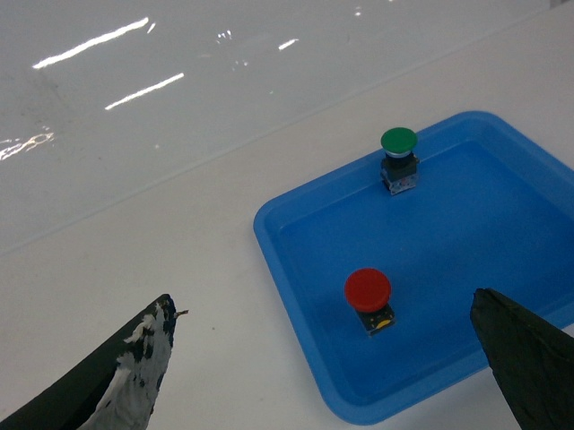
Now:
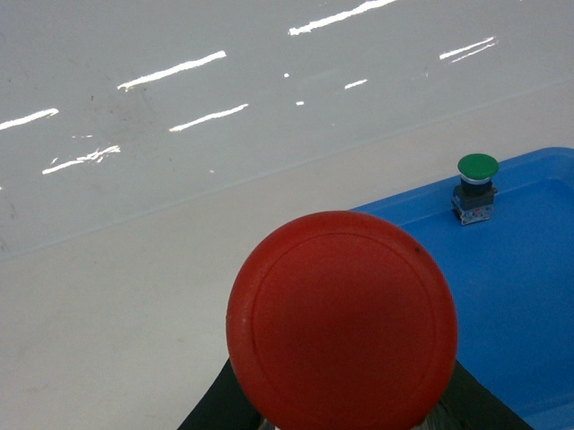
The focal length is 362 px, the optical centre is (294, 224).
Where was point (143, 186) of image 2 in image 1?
[71, 176]
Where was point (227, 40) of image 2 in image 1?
[140, 12]
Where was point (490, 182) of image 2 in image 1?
[411, 153]
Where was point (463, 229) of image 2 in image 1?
[392, 199]
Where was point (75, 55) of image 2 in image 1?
out of view
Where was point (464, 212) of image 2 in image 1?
[392, 183]
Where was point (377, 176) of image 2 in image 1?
[311, 149]
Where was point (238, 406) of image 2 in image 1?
on the gripper
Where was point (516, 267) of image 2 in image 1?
[438, 231]
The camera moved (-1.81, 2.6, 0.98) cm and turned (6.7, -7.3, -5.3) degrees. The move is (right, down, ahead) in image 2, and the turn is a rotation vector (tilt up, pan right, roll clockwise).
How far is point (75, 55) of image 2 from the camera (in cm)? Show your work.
Match in image 1: out of view, so can't triangulate
Depth ≈ 49.4 cm
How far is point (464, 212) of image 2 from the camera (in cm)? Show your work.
Match in image 1: (392, 183)
Lens distortion: small
Without the rotation = (392, 183) rotated by (-6.7, 7.3, 5.3) degrees = (444, 236)
Shift in y = 236 − 212 = 24 px
Pixels from centre = 236 − 224 = 12 px
Depth = (focal length × move down − pixels from centre × move ahead) ÷ shift = (362 × 2.6 − 12 × 0.98) ÷ 24 = (941.2 − 11.76) ÷ 24 = 929.44 ÷ 24 = 38.7 cm
